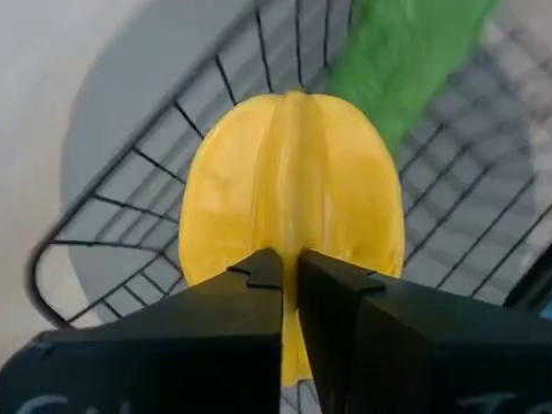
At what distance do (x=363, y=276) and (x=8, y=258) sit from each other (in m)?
0.31

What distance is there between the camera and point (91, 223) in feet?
0.95

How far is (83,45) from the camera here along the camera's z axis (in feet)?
0.94

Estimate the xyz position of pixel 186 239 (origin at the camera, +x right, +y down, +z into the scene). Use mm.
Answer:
(-33, 12, 137)

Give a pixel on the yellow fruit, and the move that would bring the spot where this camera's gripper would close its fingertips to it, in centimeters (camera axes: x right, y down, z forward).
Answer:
(289, 207), offset (0.0, -2.0, 0.6)

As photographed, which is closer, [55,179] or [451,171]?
[55,179]

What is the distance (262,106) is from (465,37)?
13.1cm

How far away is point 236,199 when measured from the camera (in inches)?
5.10

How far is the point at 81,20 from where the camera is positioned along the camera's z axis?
0.939ft

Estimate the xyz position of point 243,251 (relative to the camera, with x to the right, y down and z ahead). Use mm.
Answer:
(-12, 15, 129)

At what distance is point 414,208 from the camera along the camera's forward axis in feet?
1.03

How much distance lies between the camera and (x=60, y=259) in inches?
11.30

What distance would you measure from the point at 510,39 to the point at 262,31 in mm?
209

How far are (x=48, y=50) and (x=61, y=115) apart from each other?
0.05 metres

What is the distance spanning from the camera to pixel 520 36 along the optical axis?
323 mm

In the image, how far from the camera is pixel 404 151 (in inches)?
12.40

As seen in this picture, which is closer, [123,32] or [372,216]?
[372,216]
